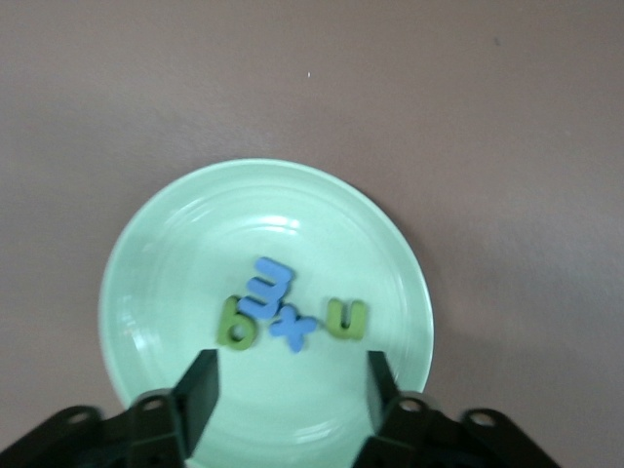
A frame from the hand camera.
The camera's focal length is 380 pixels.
- Which has the larger depth value, the spot at (168, 394) or the green plate near (175, 244)?
[a] the green plate near (175, 244) [b] the spot at (168, 394)
- a
- In three-dimensional space, how far apart are the spot at (167, 406) and the green plate near (175, 244)?
[a] 0.08 metres [b] 0.14 metres
- b
- How far is the spot at (487, 80) from the spot at (437, 28)?
[a] 0.04 metres [b] 0.02 metres
- a
- What depth does the camera see the spot at (39, 420) at?
[a] 0.28 metres [b] 0.80 metres [c] 0.16 metres [d] 0.47 metres
- a
- Of the spot at (213, 384) and the spot at (437, 28), which sits deeper in the scene?
[a] the spot at (213, 384) [b] the spot at (437, 28)
- b
- Please verify whether the lens is less than 0.4 metres from the spot at (55, 366).
[a] No [b] Yes
- b
- how about the spot at (167, 406), is it farther than 0.06 metres from the camera
[a] No [b] Yes
- b
